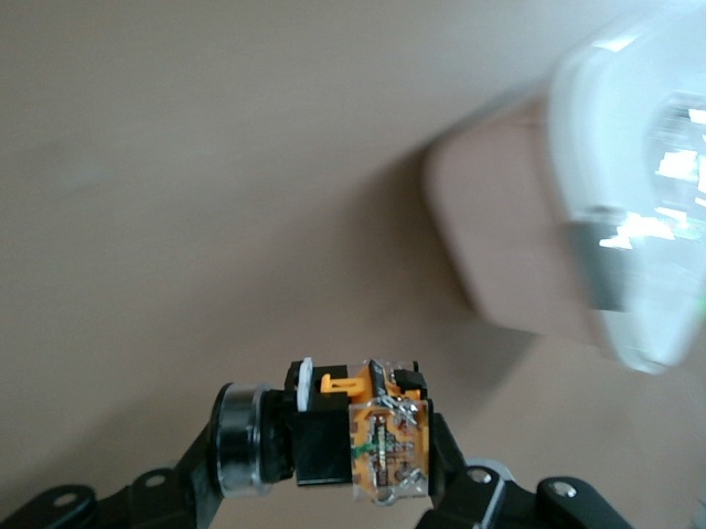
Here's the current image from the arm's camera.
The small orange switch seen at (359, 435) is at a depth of thirteen centimetres.
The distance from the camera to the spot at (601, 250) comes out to twenty-six centimetres.
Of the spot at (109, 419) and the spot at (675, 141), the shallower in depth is the spot at (109, 419).
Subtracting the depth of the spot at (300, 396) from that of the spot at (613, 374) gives forty-seven centimetres.
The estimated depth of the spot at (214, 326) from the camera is twenty-seven centimetres.
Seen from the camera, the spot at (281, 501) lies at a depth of thirty centimetres.
